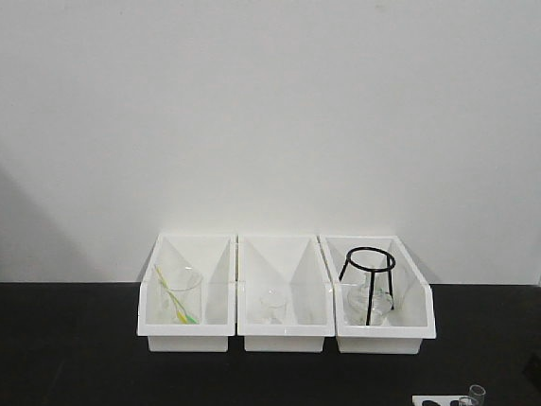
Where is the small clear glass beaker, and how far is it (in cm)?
(272, 308), 87.3 cm
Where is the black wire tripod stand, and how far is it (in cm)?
(367, 247), 91.1 cm
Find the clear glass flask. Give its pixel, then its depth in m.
(357, 308), 0.844 m
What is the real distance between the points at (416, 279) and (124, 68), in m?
0.616
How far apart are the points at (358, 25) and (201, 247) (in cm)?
48.6
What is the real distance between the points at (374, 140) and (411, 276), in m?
0.252
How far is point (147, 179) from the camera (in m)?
0.873
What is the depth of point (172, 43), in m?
0.777
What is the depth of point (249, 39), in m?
0.777
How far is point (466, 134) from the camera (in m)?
0.839
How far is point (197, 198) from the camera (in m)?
0.892
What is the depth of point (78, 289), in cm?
95.9
